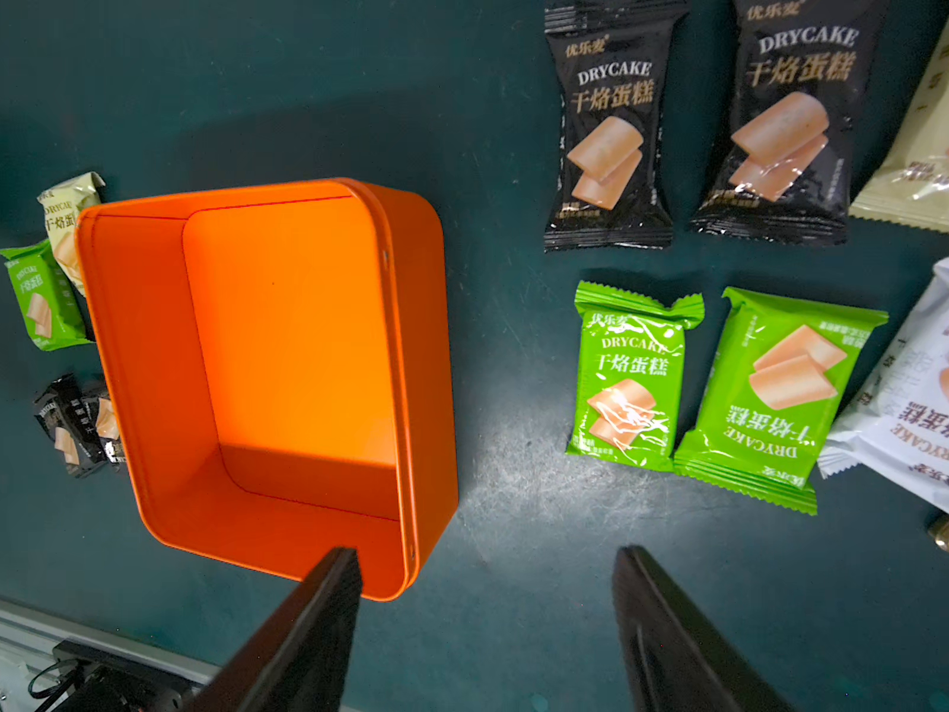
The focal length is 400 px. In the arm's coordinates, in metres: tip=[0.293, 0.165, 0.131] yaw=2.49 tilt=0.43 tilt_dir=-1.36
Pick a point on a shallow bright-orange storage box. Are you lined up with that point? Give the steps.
Shallow bright-orange storage box: at (295, 345)
Going straight down, the gripper lands at: (558, 410)
Gap right in the image ≈ -0.161 m
Gap up in the image ≈ 0.023 m
Image right, in the arm's axes = (cos(yaw), sin(yaw)) = (cos(2.49), sin(2.49)) = (-0.795, 0.606)
Image up, in the arm's axes = (-sin(yaw), cos(yaw)) = (-0.606, -0.795)
Move = gap right × image right + gap up × image up = -0.161 × (-0.795, 0.606) + 0.023 × (-0.606, -0.795) = (0.114, -0.116) m
New position = tip + move = (0.293, 0.165) + (0.114, -0.116) = (0.407, 0.049) m
Distance to move = √(0.114² + (-0.116)²) = 0.163 m
Lined up (within 0.02 m)? 0.163 ≥ 0.02, so no
